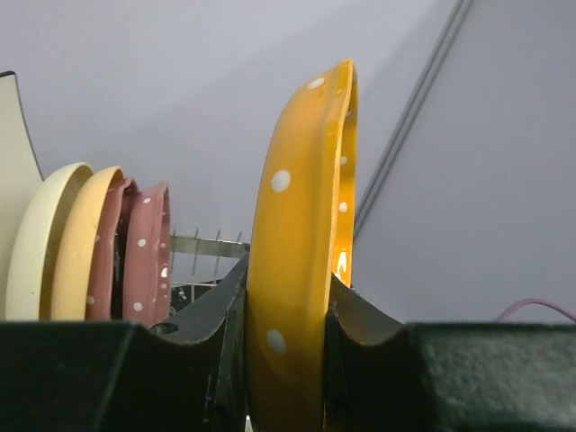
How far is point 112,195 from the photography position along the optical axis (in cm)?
28.3

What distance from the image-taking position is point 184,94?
60.5 centimetres

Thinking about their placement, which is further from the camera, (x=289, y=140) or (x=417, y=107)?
(x=417, y=107)

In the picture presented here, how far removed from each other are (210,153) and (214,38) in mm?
212

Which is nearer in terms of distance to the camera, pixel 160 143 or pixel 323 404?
pixel 323 404

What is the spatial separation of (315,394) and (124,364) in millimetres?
70

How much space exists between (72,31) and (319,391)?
577mm

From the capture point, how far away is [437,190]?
0.887 m

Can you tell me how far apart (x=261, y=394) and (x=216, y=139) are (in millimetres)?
641

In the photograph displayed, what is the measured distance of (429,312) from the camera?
92.2 cm

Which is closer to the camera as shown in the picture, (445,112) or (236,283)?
(236,283)

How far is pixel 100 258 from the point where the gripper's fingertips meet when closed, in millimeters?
172

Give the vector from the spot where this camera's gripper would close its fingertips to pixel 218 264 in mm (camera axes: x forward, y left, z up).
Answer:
(755, 181, -96)

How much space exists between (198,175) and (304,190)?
0.652 m

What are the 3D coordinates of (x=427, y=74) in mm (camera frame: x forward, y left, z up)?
(868, -345, 362)

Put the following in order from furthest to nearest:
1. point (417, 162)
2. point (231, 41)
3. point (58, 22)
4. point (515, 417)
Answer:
point (417, 162), point (231, 41), point (58, 22), point (515, 417)

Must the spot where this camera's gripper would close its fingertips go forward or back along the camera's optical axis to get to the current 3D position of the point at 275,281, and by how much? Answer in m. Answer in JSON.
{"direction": "back", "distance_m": 0.054}

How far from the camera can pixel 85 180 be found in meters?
0.299

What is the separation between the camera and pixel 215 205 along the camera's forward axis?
0.788 meters

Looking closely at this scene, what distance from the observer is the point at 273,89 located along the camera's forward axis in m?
0.690

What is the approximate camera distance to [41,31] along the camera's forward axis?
460 mm

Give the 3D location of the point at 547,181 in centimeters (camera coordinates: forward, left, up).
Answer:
(69.5, -51.8, 7.6)

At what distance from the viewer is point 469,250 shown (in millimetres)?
831

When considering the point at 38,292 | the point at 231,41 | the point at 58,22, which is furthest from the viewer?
the point at 231,41

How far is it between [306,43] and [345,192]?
1.841ft

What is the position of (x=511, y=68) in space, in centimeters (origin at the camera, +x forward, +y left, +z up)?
(73.5, -47.1, 31.9)

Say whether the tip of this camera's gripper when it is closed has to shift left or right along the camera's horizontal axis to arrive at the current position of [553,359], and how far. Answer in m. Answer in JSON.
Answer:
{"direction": "right", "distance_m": 0.027}
